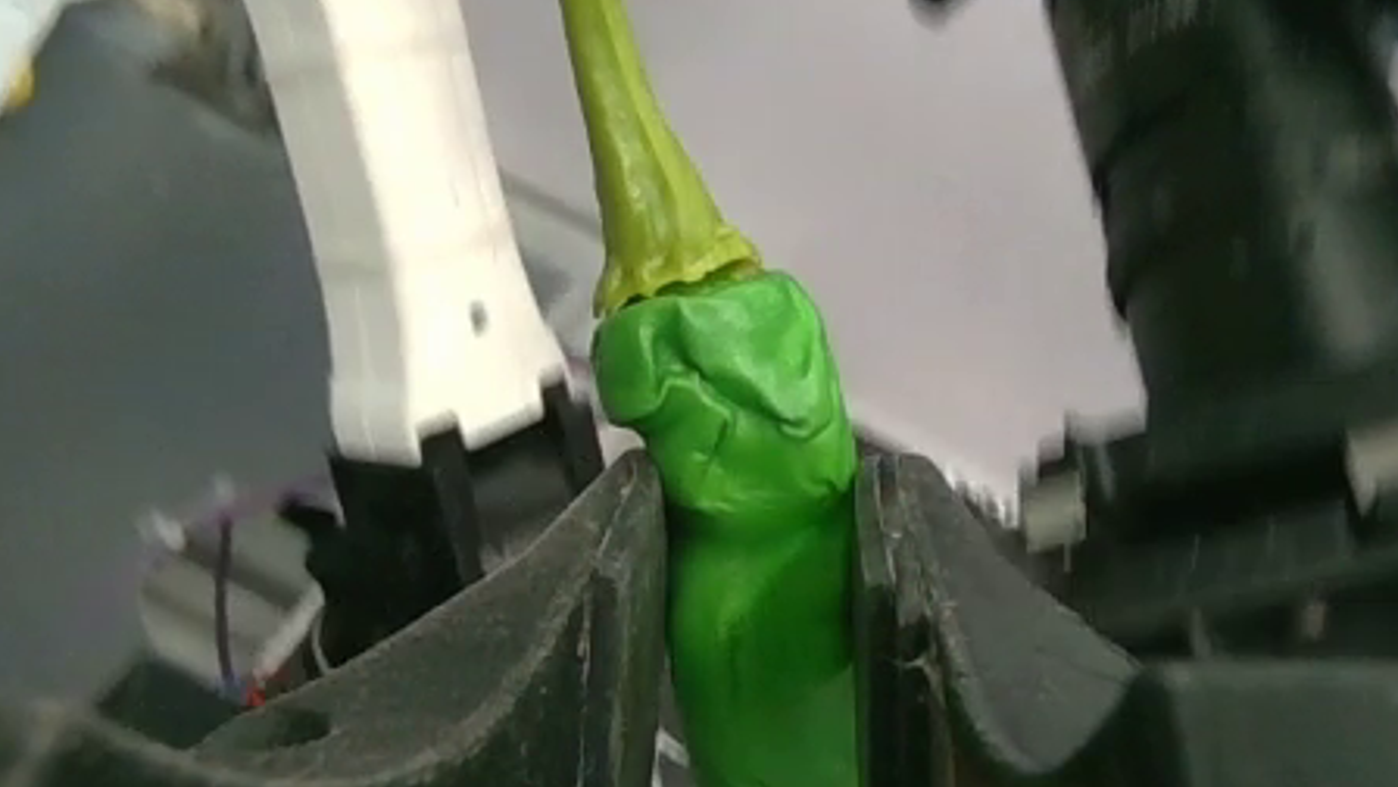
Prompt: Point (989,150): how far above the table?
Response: 16.0 cm

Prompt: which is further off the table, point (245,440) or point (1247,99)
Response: point (1247,99)

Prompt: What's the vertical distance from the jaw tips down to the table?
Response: 38.1 cm

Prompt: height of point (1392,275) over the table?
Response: 40.0 cm

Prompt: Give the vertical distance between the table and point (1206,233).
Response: 38.8 cm

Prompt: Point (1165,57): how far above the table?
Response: 40.0 cm

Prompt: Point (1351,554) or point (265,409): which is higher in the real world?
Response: point (1351,554)

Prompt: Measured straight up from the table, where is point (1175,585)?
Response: 36.2 cm

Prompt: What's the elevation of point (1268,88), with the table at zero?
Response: 40.7 cm

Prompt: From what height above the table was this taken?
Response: 48.6 cm

